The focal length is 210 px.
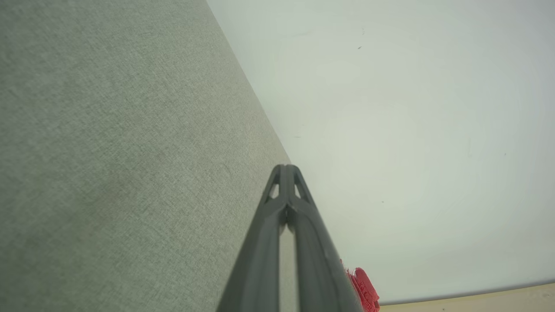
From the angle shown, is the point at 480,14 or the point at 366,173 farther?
the point at 366,173

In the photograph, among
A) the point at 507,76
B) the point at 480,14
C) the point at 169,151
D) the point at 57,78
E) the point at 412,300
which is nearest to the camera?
the point at 57,78

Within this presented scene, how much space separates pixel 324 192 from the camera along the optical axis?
31.01 inches

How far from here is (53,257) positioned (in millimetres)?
101

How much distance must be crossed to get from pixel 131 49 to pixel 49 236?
0.16m

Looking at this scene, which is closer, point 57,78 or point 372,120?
point 57,78

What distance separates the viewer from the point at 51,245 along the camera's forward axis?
10.2 cm

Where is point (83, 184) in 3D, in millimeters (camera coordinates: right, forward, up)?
(-116, 122, -12)

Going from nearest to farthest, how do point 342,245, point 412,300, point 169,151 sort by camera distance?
point 169,151, point 342,245, point 412,300

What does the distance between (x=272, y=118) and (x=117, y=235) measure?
55.3 cm

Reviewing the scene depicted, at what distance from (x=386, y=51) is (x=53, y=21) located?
2.046 ft

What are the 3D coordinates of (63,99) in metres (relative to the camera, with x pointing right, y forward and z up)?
(-0.131, 0.123, 0.041)

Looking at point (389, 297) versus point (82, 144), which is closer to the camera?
point (82, 144)

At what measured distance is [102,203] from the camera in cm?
12.9

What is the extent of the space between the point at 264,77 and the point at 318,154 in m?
0.29

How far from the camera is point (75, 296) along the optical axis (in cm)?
10.4

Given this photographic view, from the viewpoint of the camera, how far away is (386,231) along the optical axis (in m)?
0.88

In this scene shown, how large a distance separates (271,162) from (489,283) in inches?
56.71

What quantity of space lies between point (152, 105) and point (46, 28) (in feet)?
0.26

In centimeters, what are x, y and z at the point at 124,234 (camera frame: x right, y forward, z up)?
(-10.0, 13.6, -4.6)

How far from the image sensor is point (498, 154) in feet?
2.17

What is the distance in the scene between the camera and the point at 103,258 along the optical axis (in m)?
0.12

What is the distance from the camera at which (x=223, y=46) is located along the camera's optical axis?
391 millimetres
